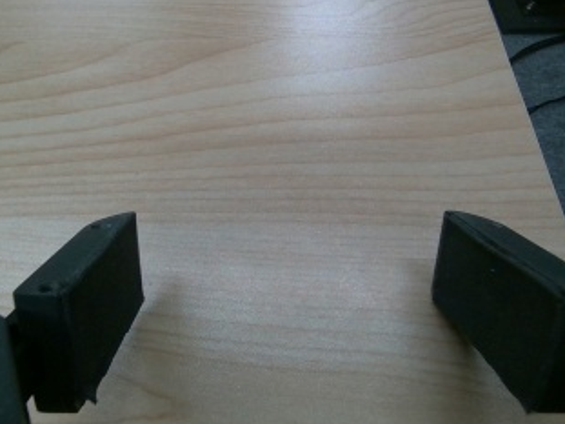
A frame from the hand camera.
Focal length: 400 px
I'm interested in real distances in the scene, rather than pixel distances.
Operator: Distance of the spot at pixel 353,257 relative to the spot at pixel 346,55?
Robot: 83 millimetres
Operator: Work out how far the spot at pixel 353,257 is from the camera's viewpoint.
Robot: 112 millimetres
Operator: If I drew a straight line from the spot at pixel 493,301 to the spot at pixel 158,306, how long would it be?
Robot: 79 millimetres
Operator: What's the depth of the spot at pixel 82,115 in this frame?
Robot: 140 millimetres
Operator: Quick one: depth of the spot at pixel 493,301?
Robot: 74 millimetres
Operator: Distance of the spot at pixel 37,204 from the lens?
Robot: 122 millimetres
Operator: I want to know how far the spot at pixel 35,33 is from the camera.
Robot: 165 millimetres
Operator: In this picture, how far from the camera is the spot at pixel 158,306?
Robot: 106 millimetres
